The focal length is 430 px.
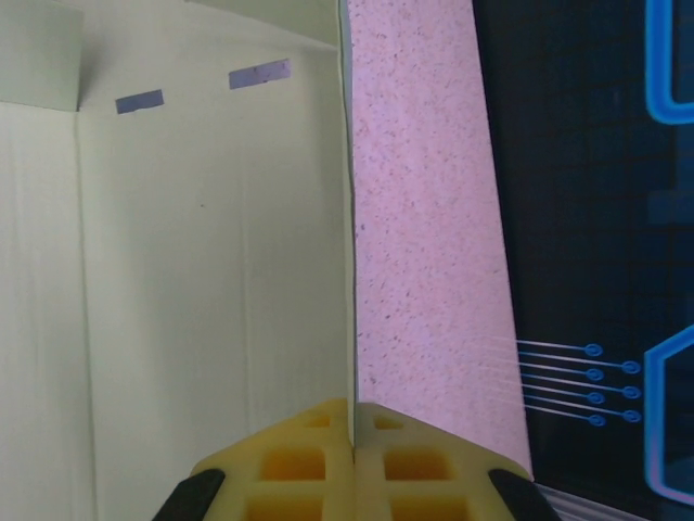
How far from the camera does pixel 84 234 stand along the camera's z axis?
157 mm

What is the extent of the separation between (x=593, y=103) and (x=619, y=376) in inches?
12.83

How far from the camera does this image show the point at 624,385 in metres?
0.519

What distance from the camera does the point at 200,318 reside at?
7.44 inches

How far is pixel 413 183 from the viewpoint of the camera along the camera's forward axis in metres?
0.340

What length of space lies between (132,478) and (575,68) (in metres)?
0.485

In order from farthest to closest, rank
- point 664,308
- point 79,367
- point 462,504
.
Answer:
point 664,308, point 79,367, point 462,504

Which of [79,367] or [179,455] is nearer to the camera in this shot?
[79,367]

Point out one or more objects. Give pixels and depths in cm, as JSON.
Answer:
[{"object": "paper box", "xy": [195, 271], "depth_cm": 18.7}]

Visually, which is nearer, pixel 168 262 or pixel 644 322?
pixel 168 262

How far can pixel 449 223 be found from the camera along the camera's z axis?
15.46 inches

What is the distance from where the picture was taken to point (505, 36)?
0.438 m

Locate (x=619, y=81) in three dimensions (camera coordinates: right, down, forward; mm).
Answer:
(257, -174, 399)

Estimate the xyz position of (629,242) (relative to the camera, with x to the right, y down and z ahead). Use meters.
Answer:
(0.301, -0.024, 0.451)

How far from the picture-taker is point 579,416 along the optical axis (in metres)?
0.571

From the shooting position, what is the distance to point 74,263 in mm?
154

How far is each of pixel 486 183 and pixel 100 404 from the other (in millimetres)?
410
